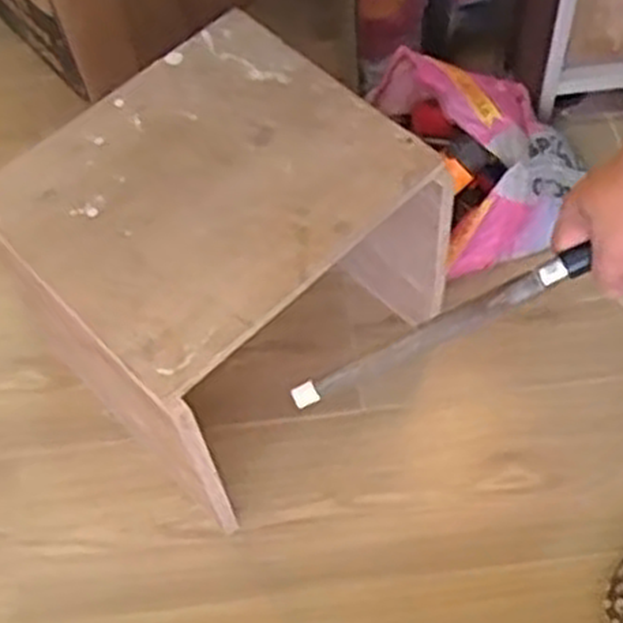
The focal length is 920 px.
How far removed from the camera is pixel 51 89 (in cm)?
135.2

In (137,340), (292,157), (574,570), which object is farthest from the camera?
(574,570)

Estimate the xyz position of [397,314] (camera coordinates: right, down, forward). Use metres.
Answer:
(0.106, 0.003, 1.135)

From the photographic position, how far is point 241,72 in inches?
36.20

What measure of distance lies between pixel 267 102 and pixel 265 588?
50.5cm

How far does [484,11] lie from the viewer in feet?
4.03

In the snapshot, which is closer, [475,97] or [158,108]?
[158,108]

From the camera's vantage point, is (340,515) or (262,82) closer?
(262,82)

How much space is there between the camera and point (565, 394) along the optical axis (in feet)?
3.52

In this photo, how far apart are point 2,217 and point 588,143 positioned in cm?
80.2

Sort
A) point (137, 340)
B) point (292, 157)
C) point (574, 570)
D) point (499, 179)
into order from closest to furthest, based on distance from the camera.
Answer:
point (137, 340), point (292, 157), point (574, 570), point (499, 179)

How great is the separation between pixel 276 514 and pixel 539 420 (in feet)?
1.04

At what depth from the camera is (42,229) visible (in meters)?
0.84

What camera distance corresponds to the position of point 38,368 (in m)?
1.13

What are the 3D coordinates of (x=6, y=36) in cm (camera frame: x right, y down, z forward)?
(-45.1, -40.7, 137.4)

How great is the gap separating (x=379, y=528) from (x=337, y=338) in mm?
258

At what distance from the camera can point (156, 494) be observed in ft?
3.43

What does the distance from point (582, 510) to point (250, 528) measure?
1.196ft

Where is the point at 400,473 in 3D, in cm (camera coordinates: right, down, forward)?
(9.8, 18.0, 102.3)

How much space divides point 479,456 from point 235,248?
1.292ft

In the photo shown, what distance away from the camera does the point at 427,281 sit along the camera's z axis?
99.6 cm

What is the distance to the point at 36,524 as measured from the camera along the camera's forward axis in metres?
1.03
